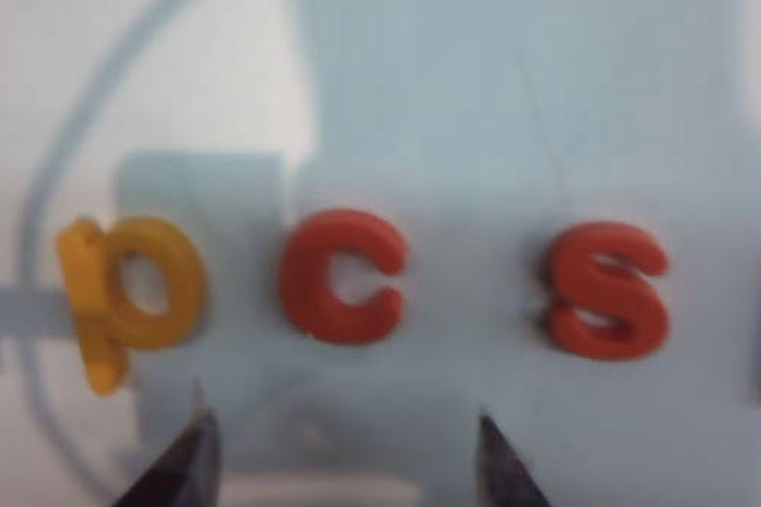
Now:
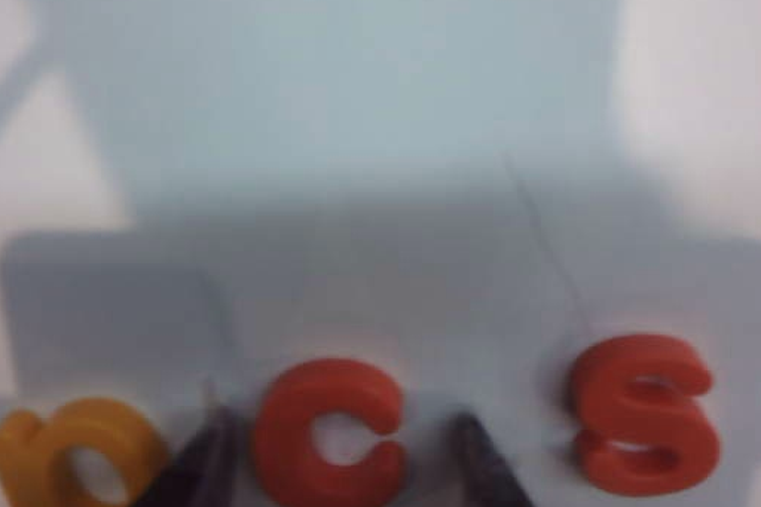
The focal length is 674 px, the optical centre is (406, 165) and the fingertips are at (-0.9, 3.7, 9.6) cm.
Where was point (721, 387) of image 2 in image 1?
[675, 273]
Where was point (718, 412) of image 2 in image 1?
[671, 294]
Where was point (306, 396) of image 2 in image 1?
[328, 234]
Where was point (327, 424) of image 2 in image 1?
[342, 259]
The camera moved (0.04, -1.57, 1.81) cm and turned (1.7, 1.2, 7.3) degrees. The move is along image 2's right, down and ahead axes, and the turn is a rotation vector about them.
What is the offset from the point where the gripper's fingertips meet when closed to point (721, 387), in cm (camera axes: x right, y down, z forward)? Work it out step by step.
In image 1: (675, 273)
Lens distortion: small
Without the rotation = (675, 273) rotated by (-1.7, -1.2, -7.3) degrees = (673, 258)
Shift in y = 258 - 387 = -129 px
Pixels from centre = 258 - 165 = 93 px
Depth = (focal length * move down - pixels from centre * move ahead) / shift = (674 * (-1.57) - 93 * 1.81) / (-129) = (-1058.18 - 168.33) / (-129) = -1226.51 / (-129) = 9.5 cm
Right of the camera = (x - centre x) * depth / focal length = (721 - 406) * 9.5 / 674 = 4.4 cm
Down from the camera = (y - centre y) * depth / focal length = (387 - 165) * 9.5 / 674 = 3.1 cm
From the fingertips = (right, down, depth) - fingertips = (4.4, 3.1, 9.5) - (-0.9, 3.7, 9.6) = (5.3, -0.6, -0.1) cm
Between the fingers? no
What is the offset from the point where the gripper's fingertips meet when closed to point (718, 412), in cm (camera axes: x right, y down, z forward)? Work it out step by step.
In image 1: (671, 294)
Lens distortion: small
Without the rotation = (671, 294) rotated by (-1.7, -1.2, -7.3) degrees = (672, 280)
Shift in y = 280 - 412 = -132 px
Pixels from centre = 280 - 165 = 115 px
Depth = (focal length * move down - pixels from centre * move ahead) / shift = (674 * (-1.57) - 115 * 1.81) / (-132) = (-1058.18 - 208.15) / (-132) = -1266.33 / (-132) = 9.6 cm
Right of the camera = (x - centre x) * depth / focal length = (718 - 406) * 9.6 / 674 = 4.4 cm
Down from the camera = (y - centre y) * depth / focal length = (412 - 165) * 9.6 / 674 = 3.5 cm
From the fingertips = (right, down, depth) - fingertips = (4.4, 3.5, 9.6) - (-0.9, 3.7, 9.6) = (5.3, -0.2, 0.0) cm
Between the fingers? no
